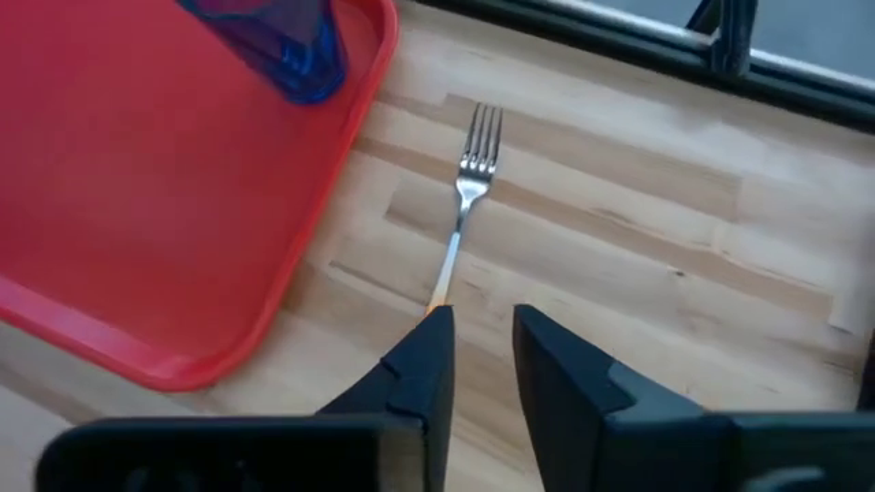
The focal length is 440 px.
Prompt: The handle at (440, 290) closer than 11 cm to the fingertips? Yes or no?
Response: No

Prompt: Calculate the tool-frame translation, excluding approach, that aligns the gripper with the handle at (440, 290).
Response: Left by 1.5 cm / down by 8.4 cm

